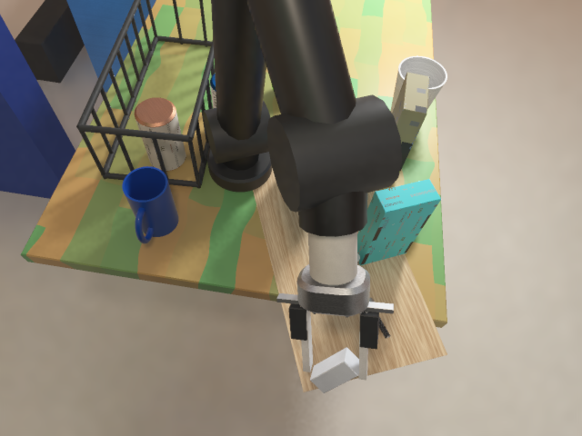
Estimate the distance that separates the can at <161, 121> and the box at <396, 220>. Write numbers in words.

Thirty-nine centimetres.

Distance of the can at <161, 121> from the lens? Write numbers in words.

Sixty-eight centimetres.

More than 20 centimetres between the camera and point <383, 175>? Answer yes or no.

Yes.

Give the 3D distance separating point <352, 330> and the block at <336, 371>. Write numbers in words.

Sixteen centimetres.

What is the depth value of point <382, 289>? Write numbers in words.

Sixty-nine centimetres.

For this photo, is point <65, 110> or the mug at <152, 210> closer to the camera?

The mug at <152, 210>.

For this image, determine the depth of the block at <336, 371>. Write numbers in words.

Forty-nine centimetres.

